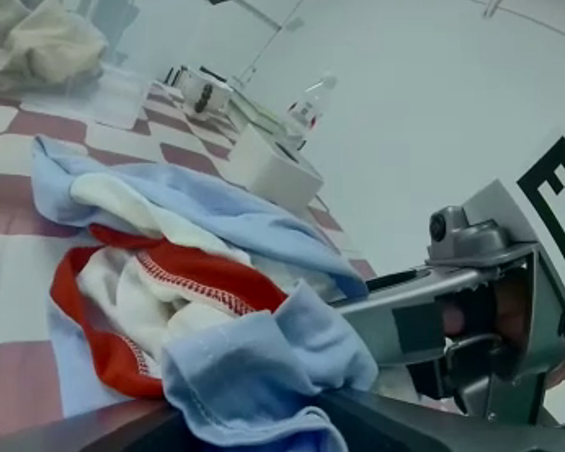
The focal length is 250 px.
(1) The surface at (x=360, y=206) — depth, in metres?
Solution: Roughly 1.438m.
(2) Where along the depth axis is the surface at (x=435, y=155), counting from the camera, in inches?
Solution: Roughly 46.2in.
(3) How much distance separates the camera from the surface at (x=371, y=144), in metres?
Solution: Roughly 1.454m.
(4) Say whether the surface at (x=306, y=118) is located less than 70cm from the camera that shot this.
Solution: Yes.
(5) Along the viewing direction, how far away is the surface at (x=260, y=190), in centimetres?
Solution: Roughly 36.7cm.
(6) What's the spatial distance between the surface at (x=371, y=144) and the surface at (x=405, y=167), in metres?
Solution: Roughly 0.275m.
